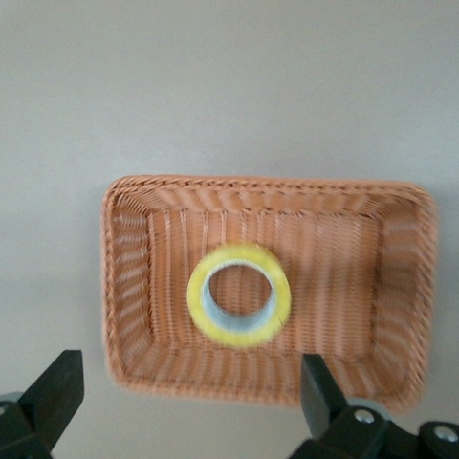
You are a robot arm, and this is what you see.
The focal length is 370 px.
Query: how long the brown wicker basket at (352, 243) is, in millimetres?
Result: Around 343 mm, longest side.
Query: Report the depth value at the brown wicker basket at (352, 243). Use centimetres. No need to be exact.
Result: The depth is 43 cm.
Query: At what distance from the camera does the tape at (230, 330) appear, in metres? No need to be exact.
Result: 0.41 m, roughly.
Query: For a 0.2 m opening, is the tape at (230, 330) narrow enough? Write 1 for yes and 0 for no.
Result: 1
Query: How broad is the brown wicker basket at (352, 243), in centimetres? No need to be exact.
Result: Somewhere near 24 cm.
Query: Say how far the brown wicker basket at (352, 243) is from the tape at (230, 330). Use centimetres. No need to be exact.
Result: Somewhere around 17 cm.
